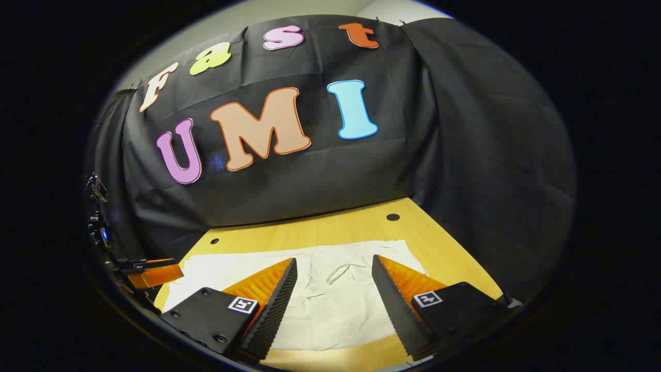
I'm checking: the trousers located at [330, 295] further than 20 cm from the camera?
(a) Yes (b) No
(a) Yes

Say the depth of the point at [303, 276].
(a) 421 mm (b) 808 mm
(a) 421 mm

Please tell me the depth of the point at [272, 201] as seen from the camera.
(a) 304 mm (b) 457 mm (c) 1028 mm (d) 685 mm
(d) 685 mm

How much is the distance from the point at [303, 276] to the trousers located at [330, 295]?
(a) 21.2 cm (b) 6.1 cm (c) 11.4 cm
(c) 11.4 cm

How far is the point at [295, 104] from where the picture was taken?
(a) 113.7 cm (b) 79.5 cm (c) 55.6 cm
(c) 55.6 cm

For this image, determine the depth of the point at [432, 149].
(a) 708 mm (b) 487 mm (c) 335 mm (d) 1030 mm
(a) 708 mm

